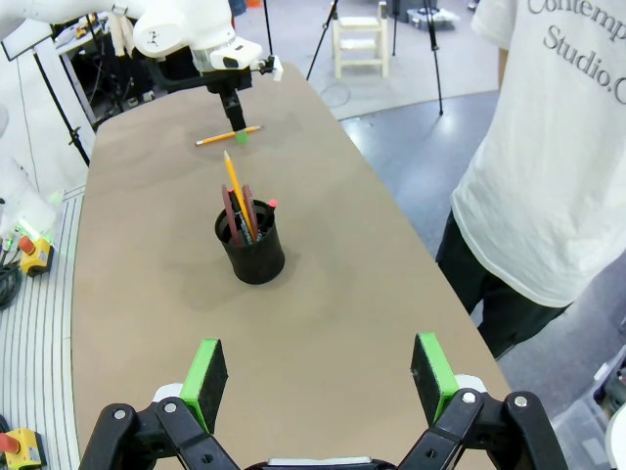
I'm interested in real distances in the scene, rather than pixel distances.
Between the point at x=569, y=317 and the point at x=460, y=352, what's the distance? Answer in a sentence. The distance is about 1.386m.
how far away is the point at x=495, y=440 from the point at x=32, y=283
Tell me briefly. Looks like 1.017m.
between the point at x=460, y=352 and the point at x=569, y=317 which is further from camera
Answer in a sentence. The point at x=569, y=317 is further.
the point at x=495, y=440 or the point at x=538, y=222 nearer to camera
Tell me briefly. Going with the point at x=495, y=440.
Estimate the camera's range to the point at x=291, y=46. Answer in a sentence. I'd estimate 3.051m.
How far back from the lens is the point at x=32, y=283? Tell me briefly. Close to 0.723m.
